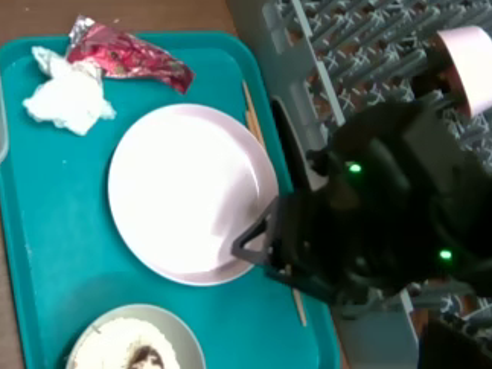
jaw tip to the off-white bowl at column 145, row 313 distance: 0.361 m
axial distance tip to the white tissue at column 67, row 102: 0.374 m
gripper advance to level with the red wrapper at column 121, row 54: 0.434 m
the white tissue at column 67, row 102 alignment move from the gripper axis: 0.112 m left, then 0.089 m down
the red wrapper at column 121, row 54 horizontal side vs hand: left
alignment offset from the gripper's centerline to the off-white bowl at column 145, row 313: 0.036 m left, then 0.246 m down
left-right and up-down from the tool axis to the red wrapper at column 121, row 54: 0.067 m left, then 0.058 m down
